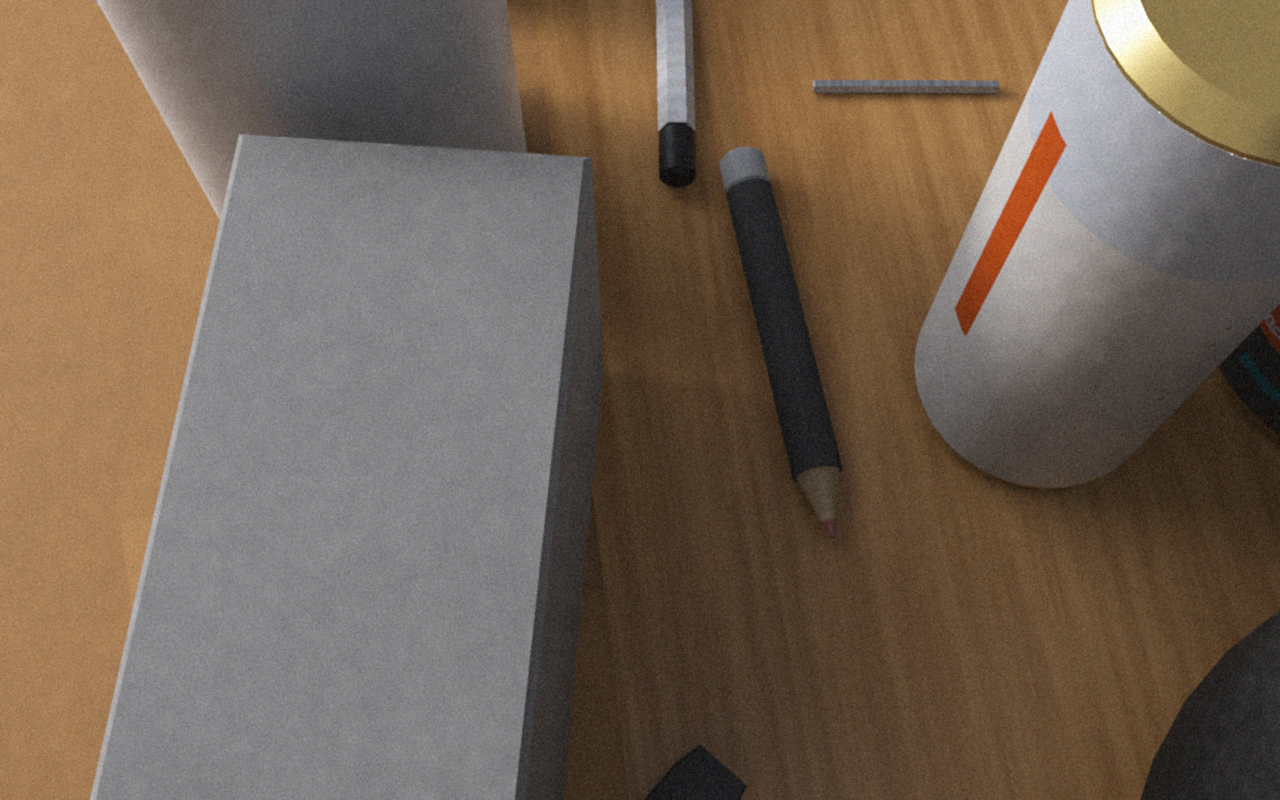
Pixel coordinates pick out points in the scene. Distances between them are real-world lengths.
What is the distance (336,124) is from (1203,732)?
0.623ft

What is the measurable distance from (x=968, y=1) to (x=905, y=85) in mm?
34

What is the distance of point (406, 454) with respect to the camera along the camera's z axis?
0.201 meters

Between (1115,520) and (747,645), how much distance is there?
8.4 centimetres

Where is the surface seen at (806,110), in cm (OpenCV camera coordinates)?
(4.1, -7.1, 32.9)

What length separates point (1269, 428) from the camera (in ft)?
0.958

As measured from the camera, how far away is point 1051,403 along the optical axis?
0.250m

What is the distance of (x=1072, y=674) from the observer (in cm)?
27.6

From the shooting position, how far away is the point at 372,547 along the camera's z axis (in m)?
0.195

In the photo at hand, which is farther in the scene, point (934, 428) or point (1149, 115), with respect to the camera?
point (934, 428)

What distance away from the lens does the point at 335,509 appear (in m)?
0.197

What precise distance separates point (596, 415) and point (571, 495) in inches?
2.28

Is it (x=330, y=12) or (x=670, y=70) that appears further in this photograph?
(x=670, y=70)

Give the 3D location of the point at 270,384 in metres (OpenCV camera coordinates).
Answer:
(-0.056, -0.002, 0.205)

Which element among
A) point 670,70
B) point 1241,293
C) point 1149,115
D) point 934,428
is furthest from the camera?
point 670,70

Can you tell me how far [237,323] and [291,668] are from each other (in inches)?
2.17

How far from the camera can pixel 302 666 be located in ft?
0.618

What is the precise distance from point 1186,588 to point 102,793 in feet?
0.700

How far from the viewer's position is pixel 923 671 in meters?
0.277

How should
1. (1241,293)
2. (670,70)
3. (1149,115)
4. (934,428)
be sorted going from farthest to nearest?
1. (670,70)
2. (934,428)
3. (1241,293)
4. (1149,115)

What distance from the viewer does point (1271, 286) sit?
0.204 meters

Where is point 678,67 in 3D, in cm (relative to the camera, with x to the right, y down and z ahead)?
(0.9, -8.0, 32.4)

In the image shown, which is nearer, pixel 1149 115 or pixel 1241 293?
pixel 1149 115
